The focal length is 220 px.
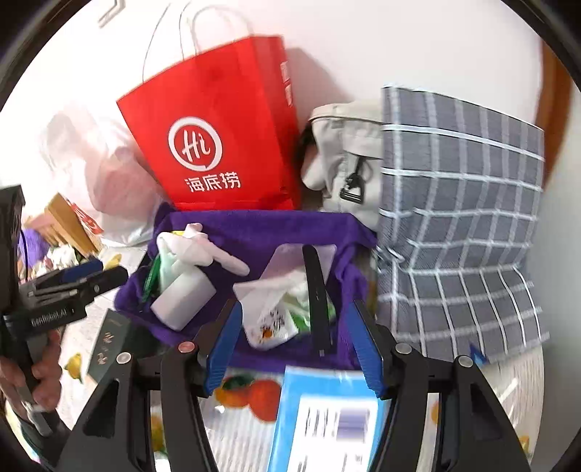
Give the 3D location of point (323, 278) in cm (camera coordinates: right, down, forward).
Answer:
(3.2, 3.5, 24.6)

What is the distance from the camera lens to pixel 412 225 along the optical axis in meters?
0.213

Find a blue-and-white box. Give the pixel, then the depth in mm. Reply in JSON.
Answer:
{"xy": [322, 417], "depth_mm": 138}

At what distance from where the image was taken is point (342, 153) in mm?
258

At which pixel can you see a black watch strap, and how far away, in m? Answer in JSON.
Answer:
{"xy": [316, 297], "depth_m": 0.230}

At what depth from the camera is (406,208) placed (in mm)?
201

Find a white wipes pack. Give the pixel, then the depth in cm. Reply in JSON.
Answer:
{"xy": [268, 312], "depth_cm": 22.7}

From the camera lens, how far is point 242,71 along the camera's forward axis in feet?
0.577

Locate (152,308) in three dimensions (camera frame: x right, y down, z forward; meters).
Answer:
(-0.179, 0.077, 0.232)

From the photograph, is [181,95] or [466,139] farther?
[181,95]

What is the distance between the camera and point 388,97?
0.157 metres

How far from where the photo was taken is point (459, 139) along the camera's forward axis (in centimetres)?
15.9

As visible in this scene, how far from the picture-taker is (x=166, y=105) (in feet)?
0.677

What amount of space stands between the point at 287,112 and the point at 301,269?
8.16 inches

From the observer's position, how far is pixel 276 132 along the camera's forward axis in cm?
23.8

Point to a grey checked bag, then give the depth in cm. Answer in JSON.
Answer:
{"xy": [461, 225], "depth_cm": 20.5}

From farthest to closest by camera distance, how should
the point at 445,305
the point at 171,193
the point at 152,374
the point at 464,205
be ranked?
the point at 171,193
the point at 445,305
the point at 464,205
the point at 152,374

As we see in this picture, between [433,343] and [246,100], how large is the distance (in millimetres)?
328

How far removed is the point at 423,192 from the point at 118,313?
0.390m

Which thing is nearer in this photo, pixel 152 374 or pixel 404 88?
pixel 152 374

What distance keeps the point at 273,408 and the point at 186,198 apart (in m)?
0.338

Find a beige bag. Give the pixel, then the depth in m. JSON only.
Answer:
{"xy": [345, 163], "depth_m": 0.266}
